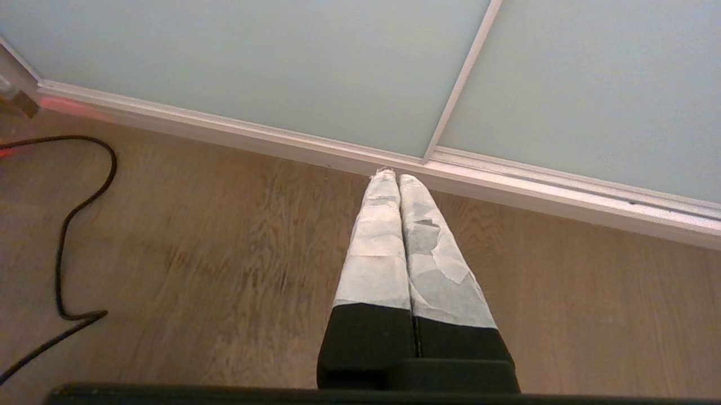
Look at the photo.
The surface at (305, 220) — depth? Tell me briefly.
0.786 meters, roughly.

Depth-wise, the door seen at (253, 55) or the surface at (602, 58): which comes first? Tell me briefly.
The surface at (602, 58) is in front.

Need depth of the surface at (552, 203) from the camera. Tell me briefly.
Approximately 0.807 meters.

